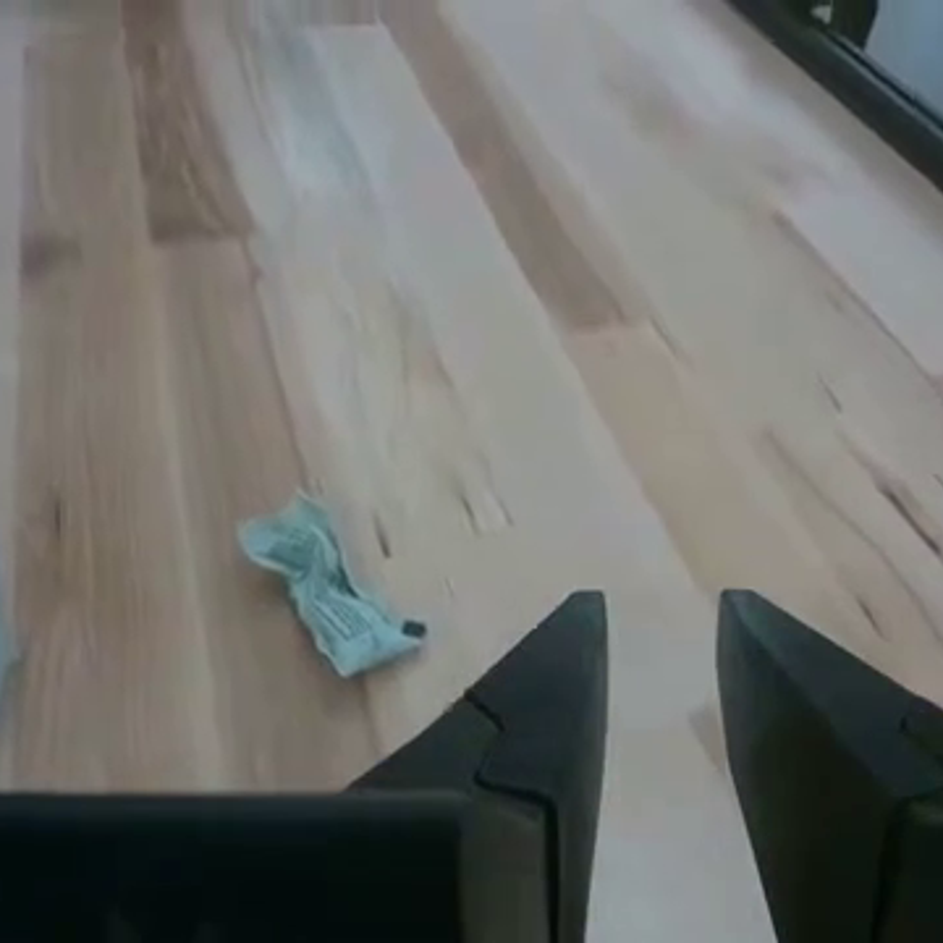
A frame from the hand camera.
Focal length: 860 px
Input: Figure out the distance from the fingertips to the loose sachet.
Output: approx. 14 centimeters
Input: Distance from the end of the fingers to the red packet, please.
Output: I don't see a red packet.
